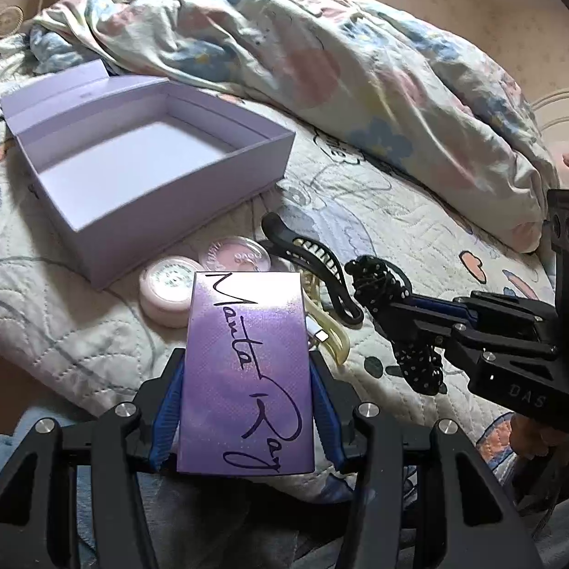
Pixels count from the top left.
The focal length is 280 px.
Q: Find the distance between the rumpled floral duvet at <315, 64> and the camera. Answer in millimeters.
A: Around 362 mm.
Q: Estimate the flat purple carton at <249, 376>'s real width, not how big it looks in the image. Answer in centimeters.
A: Around 4.9 cm.
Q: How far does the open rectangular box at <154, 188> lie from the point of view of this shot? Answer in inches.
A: Around 6.5 in.
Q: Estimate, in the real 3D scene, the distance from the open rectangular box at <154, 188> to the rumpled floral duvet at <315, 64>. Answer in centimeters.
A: Around 40.8 cm.
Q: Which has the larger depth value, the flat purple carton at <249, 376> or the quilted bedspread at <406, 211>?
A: The quilted bedspread.
